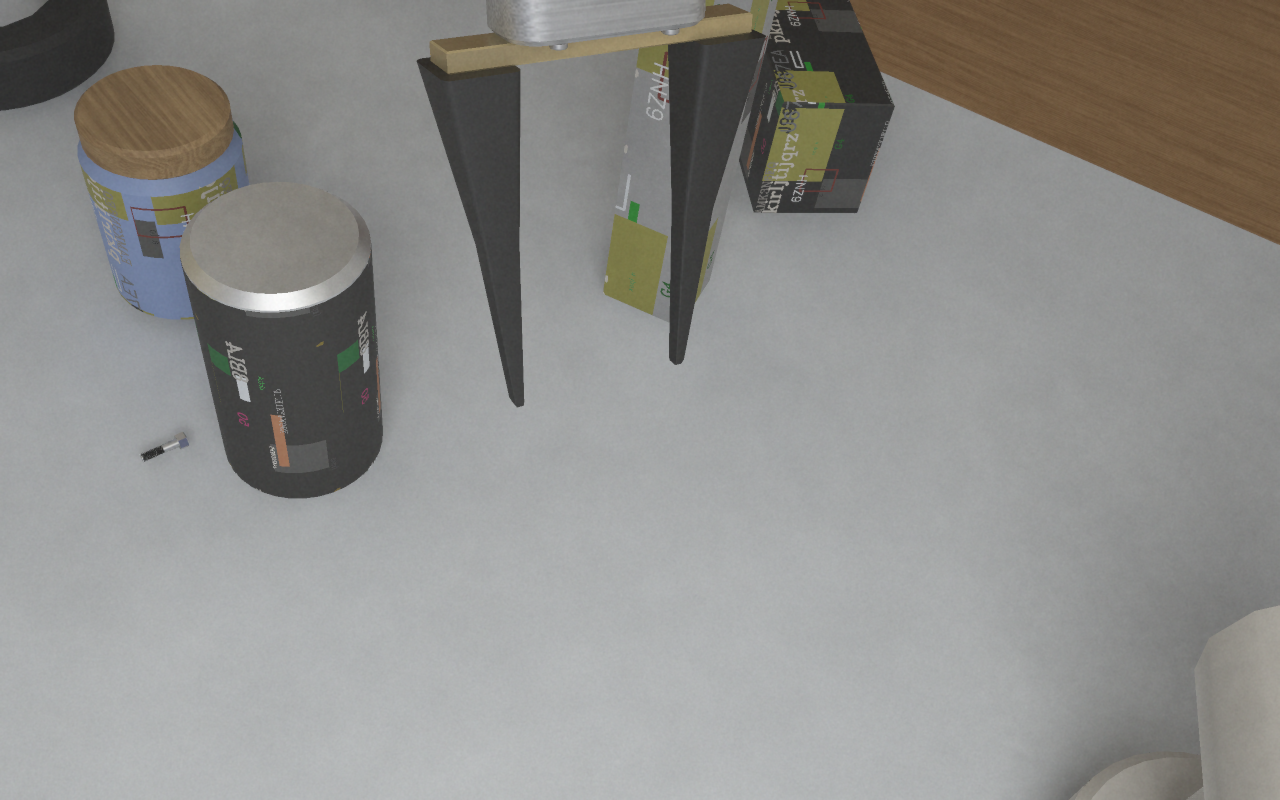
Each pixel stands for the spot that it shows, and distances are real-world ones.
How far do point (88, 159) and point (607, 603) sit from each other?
0.926 feet

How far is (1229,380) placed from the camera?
0.61m

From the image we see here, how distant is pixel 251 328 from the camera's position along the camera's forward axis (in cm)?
41.3

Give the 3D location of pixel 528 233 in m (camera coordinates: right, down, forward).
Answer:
(-0.058, -0.087, 0.618)

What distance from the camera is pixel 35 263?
1.845 ft

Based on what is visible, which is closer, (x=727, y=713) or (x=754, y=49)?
(x=754, y=49)

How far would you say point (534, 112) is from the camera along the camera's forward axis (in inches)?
26.88

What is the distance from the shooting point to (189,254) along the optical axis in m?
0.41

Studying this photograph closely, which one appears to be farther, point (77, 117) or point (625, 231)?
point (625, 231)

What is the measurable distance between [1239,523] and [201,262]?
1.532ft

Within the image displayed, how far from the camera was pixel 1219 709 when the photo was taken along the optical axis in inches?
13.93

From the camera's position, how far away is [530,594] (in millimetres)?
484

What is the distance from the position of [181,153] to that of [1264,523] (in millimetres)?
509

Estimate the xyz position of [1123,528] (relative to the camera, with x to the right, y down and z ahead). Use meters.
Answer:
(0.221, 0.059, 0.545)

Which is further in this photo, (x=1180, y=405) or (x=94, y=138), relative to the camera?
(x=1180, y=405)

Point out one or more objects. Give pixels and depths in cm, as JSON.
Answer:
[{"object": "can", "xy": [288, 335], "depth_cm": 41.7}, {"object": "box", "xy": [814, 112], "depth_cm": 60.2}]

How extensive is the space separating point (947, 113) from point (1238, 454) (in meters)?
0.27

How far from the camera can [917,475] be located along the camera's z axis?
0.55 meters
